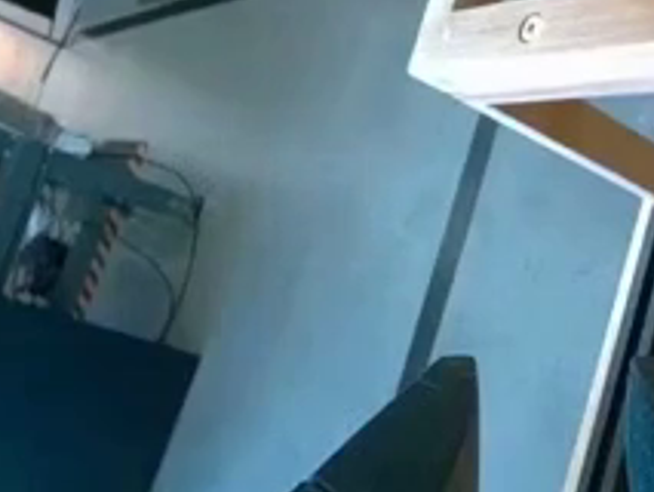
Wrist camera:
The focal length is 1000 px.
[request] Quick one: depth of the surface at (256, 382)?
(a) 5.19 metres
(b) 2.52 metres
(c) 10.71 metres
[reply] b
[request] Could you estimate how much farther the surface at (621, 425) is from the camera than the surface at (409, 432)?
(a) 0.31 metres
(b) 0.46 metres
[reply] a
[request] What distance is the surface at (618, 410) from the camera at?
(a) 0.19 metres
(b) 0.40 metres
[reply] b
